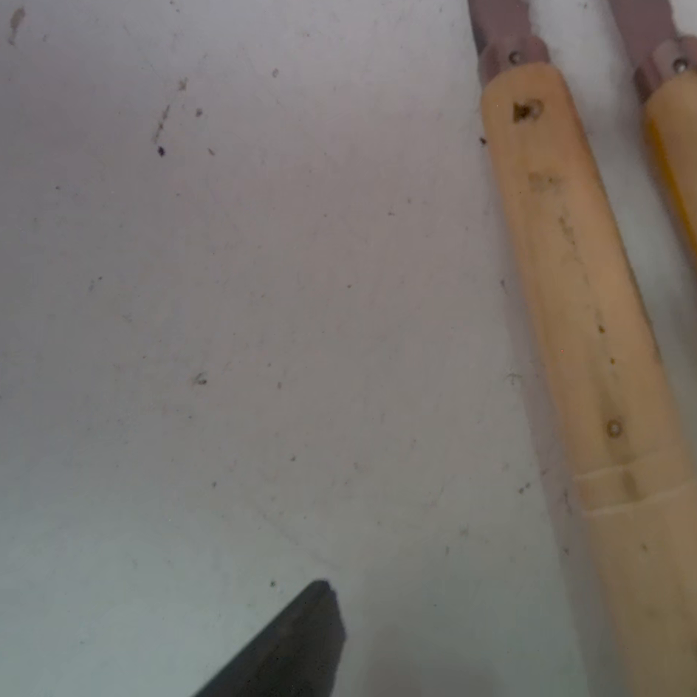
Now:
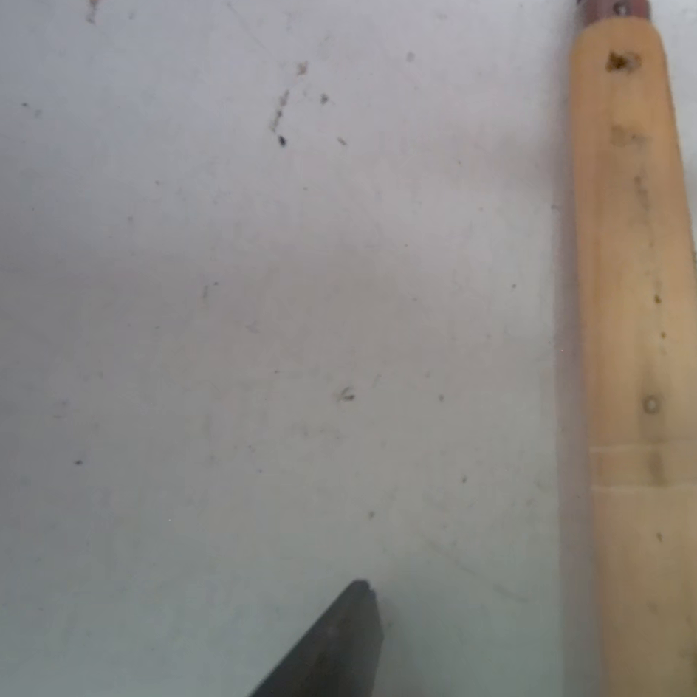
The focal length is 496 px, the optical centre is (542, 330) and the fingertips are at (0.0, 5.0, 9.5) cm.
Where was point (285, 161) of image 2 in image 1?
[162, 170]
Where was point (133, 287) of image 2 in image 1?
[35, 279]
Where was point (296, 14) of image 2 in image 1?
[180, 34]
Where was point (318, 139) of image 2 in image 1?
[191, 149]
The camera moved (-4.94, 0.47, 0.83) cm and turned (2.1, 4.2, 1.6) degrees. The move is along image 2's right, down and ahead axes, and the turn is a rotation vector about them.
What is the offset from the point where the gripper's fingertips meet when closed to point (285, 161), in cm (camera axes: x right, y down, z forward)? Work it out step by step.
In image 1: (162, 170)
Lens distortion: small
Corrected for the turn = (162, 170) rotated by (-2.1, -4.2, -1.6) degrees = (101, 192)
Shift in x = 101 - 285 = -184 px
Pixels from centre = 101 - 542 = -441 px
Depth = (focal length * move right - pixels from centre * move ahead) / shift = (496 * (-4.94) - (-441) * 0.83) / (-184) = (-2450.24 - (-366.03)) / (-184) = -2084.21 / (-184) = 11.3 cm
Right of the camera ~ -5.9 cm
Down from the camera ~ -3.6 cm
From the fingertips = (right, down, depth) - fingertips = (-5.9, -3.6, 11.3) - (0.0, 5.0, 9.5) = (-5.9, -8.6, 1.8) cm
Is that point where the fingertips would close? no
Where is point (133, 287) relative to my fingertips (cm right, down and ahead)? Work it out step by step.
In image 1: (35, 279)
Lens distortion: small
Corrected for the turn = (35, 279) rotated by (-2.1, -4.2, -1.6) degrees = (-45, 310)
Shift in x = -45 - 133 = -178 px
Pixels from centre = -45 - 542 = -587 px
Depth = (focal length * move right - pixels from centre * move ahead) / shift = (496 * (-4.94) - (-587) * 0.83) / (-178) = (-2450.24 - (-487.21)) / (-178) = -1963.03 / (-178) = 11.0 cm
Right of the camera = (x - centre x) * depth / focal length = (133 - 542) * 11.0 / 496 = -9.1 cm
Down from the camera = (y - centre y) * depth / focal length = (287 - 330) * 11.0 / 496 = -1.0 cm
From the fingertips = (right, down, depth) - fingertips = (-9.1, -1.0, 11.0) - (0.0, 5.0, 9.5) = (-9.1, -6.0, 1.5) cm
Is that point where the fingertips would close? no
